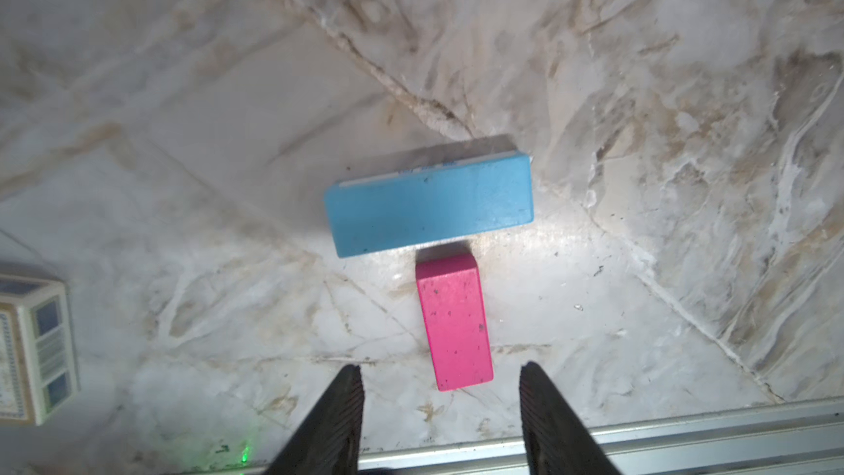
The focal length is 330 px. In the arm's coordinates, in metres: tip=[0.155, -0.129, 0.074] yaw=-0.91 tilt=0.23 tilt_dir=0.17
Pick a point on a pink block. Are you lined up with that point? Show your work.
Pink block: pixel (446, 278)
Spot straight below the gripper: (429, 281)
Gap right in the image ≈ 0.007 m
Gap up in the image ≈ 0.001 m
Image right, in the arm's axes = (cos(yaw), sin(yaw)) = (cos(-0.91), sin(-0.91)) = (0.614, -0.790)
Image up, in the arm's axes = (-sin(yaw), cos(yaw)) = (0.790, 0.614)
Move = gap right * image right + gap up * image up = 0.007 * (0.614, -0.790) + 0.001 * (0.790, 0.614) = (0.005, -0.005) m
Goal = tip + move = (0.155, -0.129) + (0.005, -0.005) = (0.160, -0.134) m
Length of the move = sqrt(0.005^2 + (-0.005)^2) = 0.007 m
Lined up (within 0.02 m)? 0.007 < 0.02, so yes
